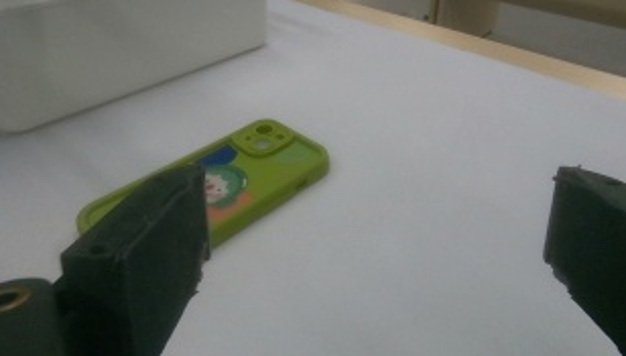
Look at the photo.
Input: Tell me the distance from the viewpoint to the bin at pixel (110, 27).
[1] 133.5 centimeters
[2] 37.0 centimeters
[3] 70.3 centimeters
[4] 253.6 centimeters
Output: 2
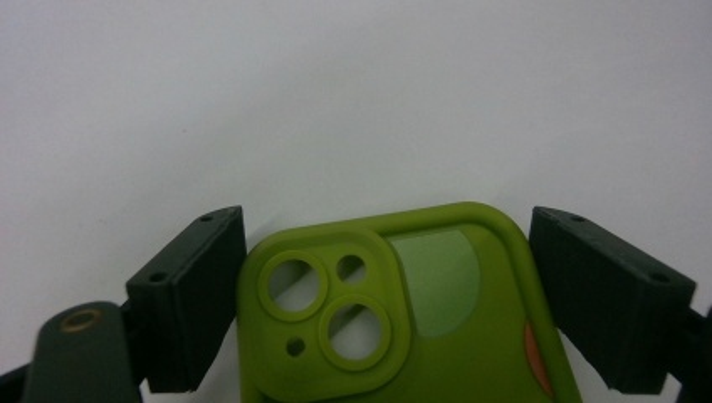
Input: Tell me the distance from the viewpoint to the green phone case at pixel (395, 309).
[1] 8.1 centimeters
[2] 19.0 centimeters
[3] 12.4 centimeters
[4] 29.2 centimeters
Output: 1
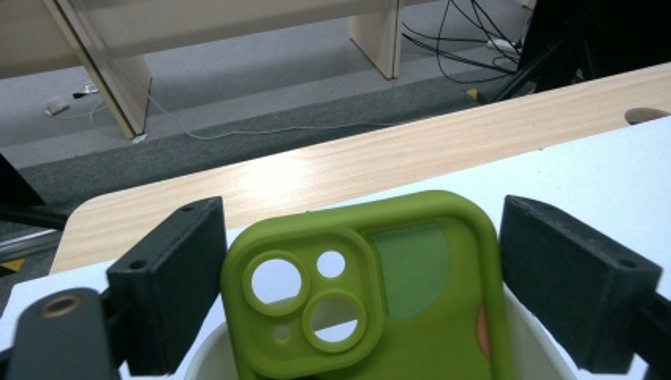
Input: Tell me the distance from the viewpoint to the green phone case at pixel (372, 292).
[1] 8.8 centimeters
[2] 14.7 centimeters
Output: 1
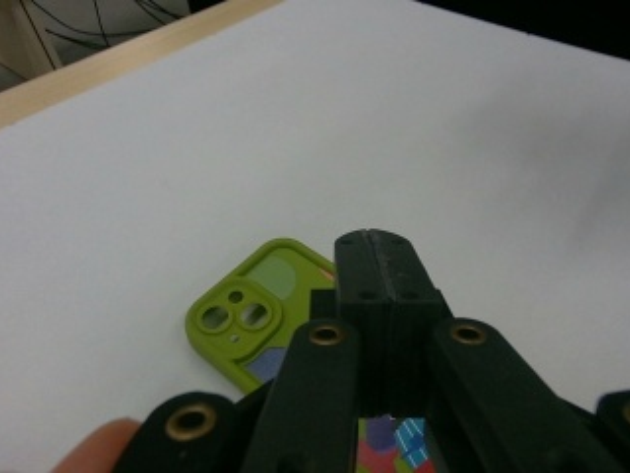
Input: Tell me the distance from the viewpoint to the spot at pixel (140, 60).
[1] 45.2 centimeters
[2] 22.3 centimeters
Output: 1
